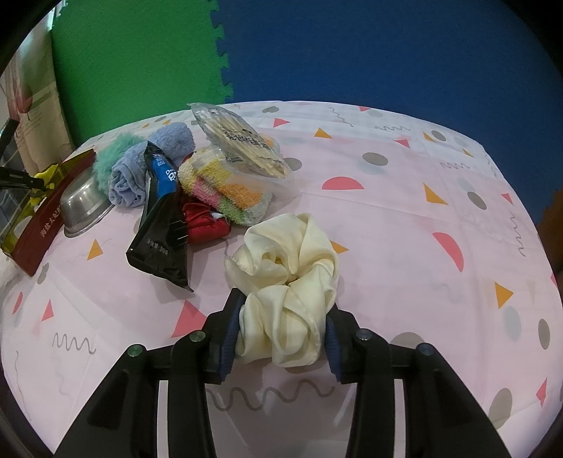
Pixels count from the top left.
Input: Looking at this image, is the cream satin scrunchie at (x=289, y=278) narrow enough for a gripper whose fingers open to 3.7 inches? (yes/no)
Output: yes
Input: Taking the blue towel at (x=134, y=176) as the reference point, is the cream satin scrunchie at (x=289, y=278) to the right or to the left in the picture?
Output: right
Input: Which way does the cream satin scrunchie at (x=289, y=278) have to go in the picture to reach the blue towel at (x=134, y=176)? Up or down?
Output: up
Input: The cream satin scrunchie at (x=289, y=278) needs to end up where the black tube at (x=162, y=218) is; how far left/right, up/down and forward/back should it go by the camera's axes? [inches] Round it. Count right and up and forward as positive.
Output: (-3, 1, 0)
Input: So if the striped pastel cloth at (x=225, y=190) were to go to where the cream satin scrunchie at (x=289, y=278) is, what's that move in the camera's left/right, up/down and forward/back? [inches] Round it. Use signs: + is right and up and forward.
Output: (2, -2, -1)
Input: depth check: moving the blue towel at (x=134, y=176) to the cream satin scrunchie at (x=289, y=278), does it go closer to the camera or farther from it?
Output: closer
